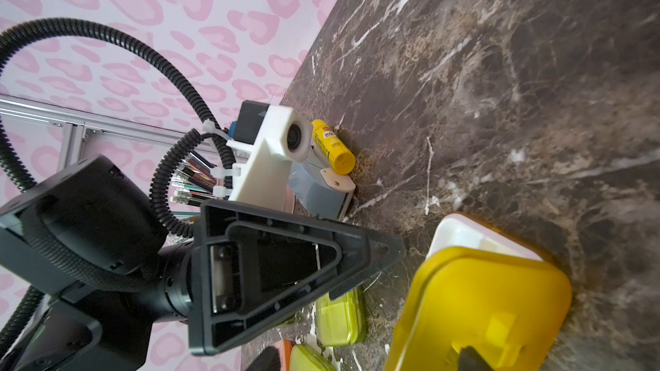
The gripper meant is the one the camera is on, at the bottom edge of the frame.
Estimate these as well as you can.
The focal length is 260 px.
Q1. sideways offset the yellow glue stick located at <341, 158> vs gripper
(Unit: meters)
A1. left by 0.028 meters

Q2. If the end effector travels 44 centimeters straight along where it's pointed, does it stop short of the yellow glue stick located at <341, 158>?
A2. no

